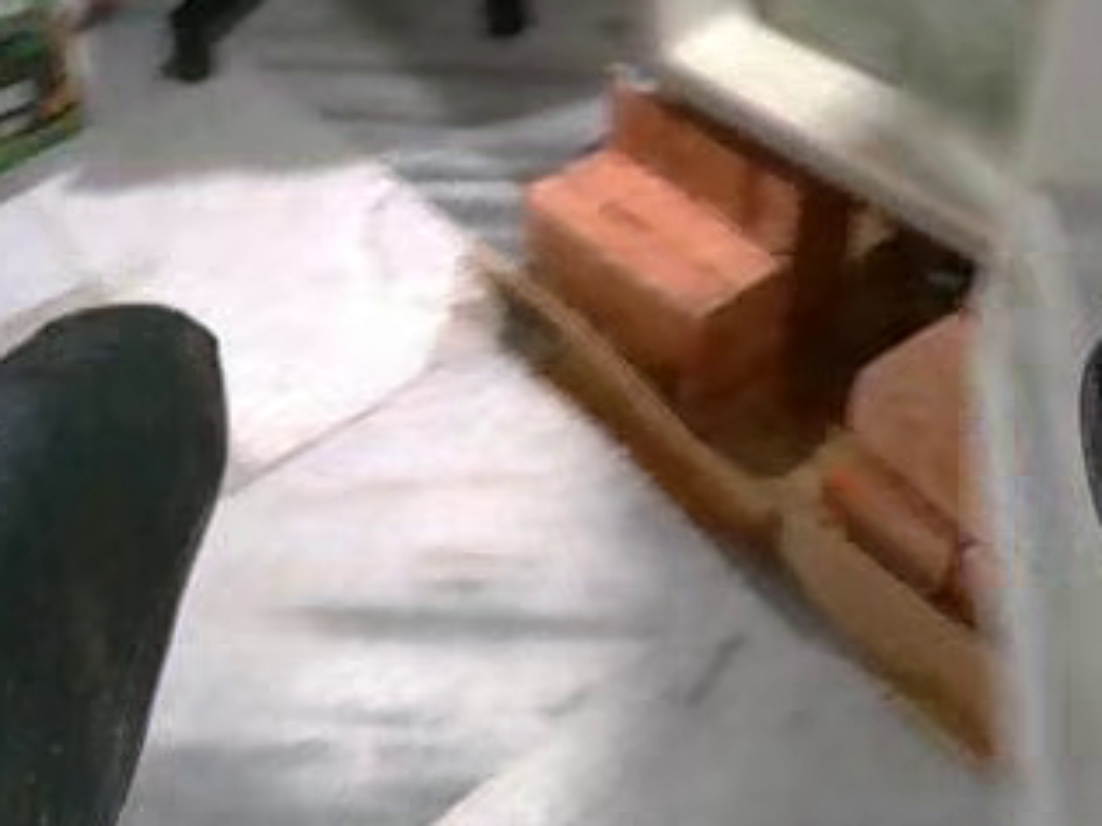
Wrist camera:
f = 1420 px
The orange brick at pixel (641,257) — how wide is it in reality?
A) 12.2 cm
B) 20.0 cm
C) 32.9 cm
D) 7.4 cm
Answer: A
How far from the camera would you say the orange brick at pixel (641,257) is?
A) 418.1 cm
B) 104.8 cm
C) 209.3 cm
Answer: B
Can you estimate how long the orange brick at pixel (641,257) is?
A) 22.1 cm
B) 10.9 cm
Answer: A
